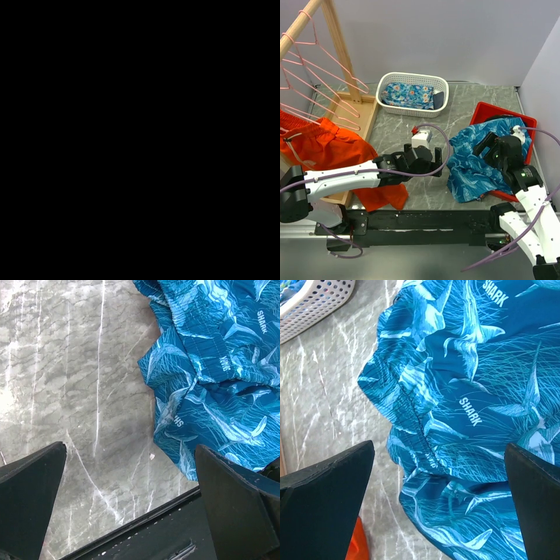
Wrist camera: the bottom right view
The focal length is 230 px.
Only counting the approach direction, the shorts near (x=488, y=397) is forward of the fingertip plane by 5.4 cm.
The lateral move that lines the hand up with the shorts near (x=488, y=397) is 4.0 cm to the right.
